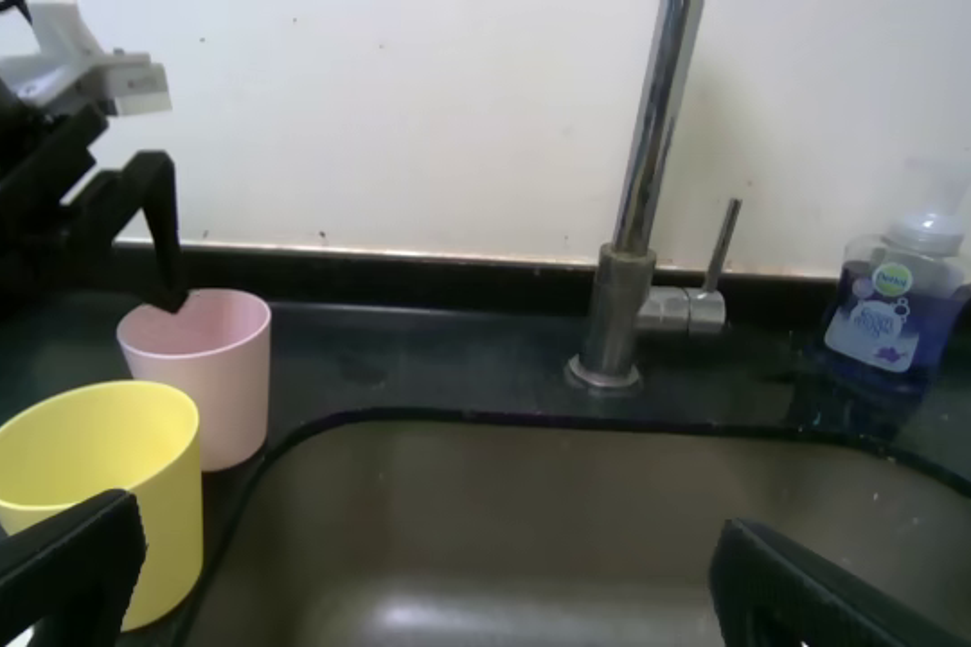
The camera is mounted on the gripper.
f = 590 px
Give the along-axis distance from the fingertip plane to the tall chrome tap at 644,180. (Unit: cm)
28.4 cm
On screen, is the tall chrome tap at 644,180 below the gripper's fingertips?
no
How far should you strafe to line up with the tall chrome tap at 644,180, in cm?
11.0 cm to the right
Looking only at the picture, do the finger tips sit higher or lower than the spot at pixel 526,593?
higher
